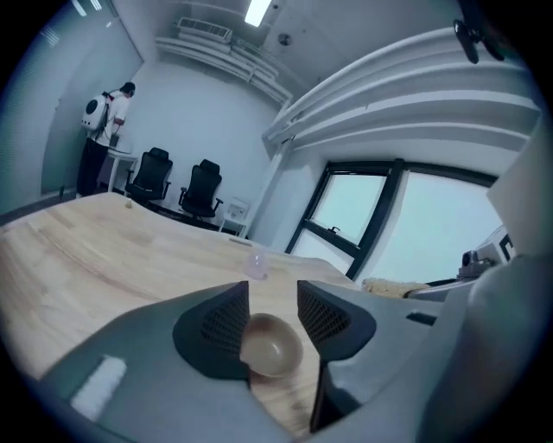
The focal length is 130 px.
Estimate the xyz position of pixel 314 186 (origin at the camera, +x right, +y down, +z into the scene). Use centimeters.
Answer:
(55.6, -43.2, 171.8)

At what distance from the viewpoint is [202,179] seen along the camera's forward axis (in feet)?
6.48

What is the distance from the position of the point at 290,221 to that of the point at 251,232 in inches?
42.55

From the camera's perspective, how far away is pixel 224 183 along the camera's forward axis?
226.7cm

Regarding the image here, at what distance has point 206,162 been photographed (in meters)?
1.98

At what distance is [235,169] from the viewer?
2.27 meters

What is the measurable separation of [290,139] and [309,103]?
39.03 inches

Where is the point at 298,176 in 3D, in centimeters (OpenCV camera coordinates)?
(33.2, -56.6, 173.7)

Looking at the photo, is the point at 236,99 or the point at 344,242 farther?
the point at 236,99

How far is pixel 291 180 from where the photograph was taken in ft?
6.15

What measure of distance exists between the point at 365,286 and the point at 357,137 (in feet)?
4.68

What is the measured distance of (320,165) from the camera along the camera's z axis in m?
1.67

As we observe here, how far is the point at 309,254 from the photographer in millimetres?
1531

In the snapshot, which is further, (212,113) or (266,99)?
(266,99)

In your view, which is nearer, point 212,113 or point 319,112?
point 319,112

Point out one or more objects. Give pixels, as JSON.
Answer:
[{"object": "bowl", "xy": [272, 347]}]

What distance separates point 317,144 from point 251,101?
1.65 m

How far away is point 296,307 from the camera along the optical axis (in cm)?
32.8
